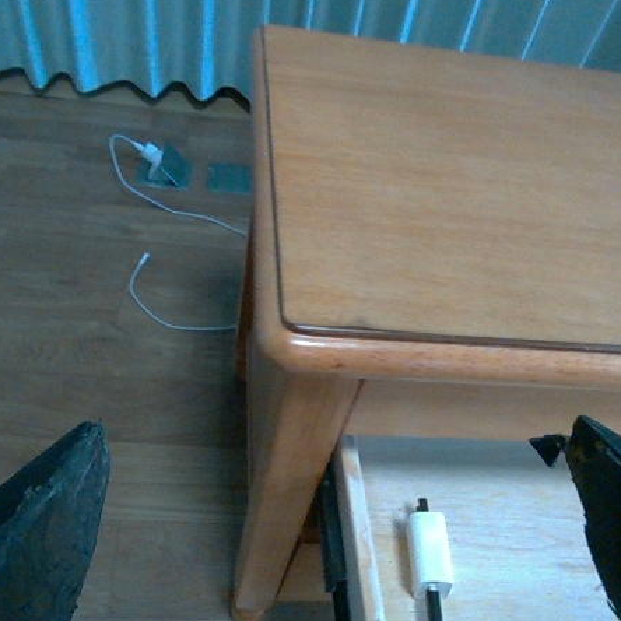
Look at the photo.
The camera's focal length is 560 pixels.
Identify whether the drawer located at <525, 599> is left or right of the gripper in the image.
right

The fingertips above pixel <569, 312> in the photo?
no

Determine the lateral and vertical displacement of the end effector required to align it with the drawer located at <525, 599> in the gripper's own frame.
16.5 centimeters right / 28.2 centimeters down

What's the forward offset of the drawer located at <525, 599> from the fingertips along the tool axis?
16.3 centimeters

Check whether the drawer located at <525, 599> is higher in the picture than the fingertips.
no

